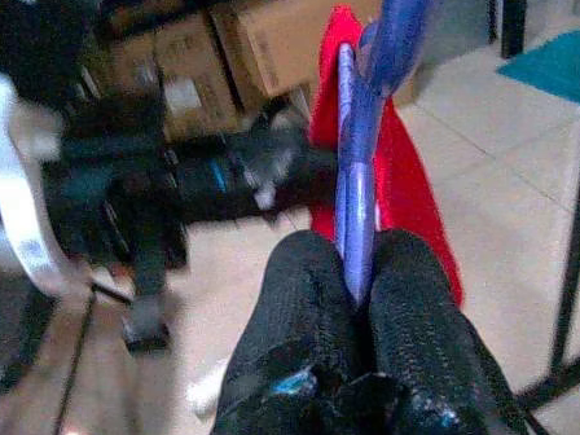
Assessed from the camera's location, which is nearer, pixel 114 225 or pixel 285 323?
pixel 285 323

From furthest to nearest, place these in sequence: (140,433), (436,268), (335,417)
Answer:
(140,433) → (436,268) → (335,417)

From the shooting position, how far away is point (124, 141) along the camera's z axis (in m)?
0.162

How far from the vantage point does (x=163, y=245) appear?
177 millimetres

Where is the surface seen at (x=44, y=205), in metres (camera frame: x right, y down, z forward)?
(-0.074, -0.004, 0.158)

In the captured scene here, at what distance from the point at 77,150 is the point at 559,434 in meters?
0.893

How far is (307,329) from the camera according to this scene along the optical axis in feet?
0.214

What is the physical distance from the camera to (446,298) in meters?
0.072

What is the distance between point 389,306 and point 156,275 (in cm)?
11.3

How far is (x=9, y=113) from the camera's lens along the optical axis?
0.141 meters

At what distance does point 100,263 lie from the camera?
176 mm

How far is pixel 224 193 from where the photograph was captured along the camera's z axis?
0.582ft

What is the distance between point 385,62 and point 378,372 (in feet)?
0.130

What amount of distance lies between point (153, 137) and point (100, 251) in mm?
41

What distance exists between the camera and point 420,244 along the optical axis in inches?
3.36

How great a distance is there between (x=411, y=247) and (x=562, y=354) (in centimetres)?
84.8

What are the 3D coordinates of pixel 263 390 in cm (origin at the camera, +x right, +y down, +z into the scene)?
(-0.3, 2.0, 6.1)

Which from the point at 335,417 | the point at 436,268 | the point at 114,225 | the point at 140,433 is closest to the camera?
the point at 335,417

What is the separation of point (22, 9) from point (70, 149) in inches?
1.62

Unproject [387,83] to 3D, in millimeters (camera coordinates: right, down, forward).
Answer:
(13, -18, 70)

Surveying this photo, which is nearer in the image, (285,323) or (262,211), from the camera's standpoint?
(285,323)

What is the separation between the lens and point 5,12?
0.429ft
